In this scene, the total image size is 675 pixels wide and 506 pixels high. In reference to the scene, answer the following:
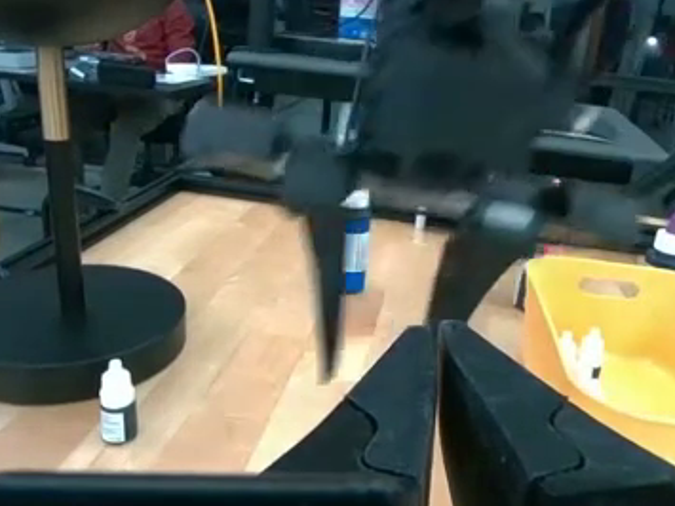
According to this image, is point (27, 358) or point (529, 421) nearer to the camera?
point (529, 421)

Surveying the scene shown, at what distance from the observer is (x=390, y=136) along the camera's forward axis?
8.99 inches

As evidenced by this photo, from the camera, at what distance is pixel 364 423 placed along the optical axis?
0.223 feet

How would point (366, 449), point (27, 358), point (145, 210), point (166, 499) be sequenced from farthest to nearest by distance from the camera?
point (145, 210), point (27, 358), point (366, 449), point (166, 499)

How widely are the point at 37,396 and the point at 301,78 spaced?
0.786 metres

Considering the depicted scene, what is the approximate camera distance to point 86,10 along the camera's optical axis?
0.321 metres

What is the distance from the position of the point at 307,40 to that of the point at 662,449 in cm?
99.6

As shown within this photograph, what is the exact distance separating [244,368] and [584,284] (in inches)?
9.96

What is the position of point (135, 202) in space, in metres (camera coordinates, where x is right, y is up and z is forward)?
(-0.220, 0.056, 0.694)

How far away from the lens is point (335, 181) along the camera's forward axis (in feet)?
0.767

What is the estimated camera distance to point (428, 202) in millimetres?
248

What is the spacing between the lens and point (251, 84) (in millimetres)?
1067

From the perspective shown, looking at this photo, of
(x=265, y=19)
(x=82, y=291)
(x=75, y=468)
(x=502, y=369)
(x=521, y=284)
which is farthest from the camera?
(x=265, y=19)

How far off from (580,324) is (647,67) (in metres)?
2.679

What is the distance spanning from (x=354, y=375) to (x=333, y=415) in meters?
0.368

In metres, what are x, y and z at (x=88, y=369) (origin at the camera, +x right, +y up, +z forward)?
(-0.149, -0.070, 0.382)

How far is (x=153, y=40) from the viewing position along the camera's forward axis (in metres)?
1.945

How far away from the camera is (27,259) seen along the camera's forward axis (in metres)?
0.526

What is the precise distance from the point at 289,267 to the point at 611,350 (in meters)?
0.297

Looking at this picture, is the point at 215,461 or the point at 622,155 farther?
the point at 622,155

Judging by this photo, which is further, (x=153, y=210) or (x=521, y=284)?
(x=153, y=210)

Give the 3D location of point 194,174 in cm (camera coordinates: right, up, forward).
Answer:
(-17.9, 10.1, 79.5)

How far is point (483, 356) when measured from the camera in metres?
0.087
